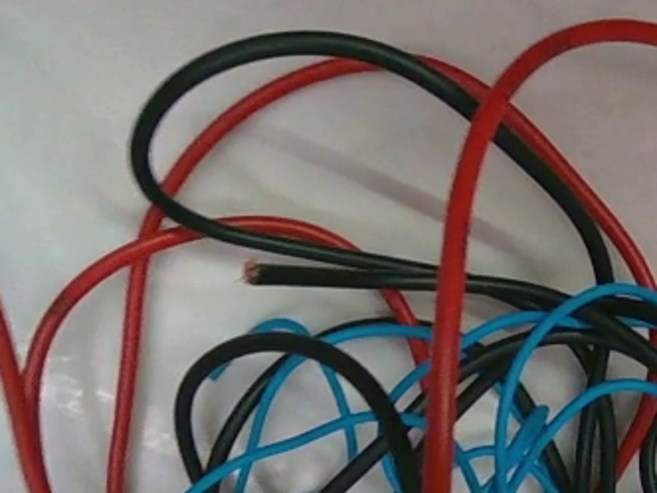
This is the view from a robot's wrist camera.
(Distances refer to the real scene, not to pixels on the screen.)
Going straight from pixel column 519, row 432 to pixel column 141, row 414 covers 73 millimeters.
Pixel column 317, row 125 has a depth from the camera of 144 millimeters.
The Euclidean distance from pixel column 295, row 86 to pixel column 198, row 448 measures 72 millimeters.
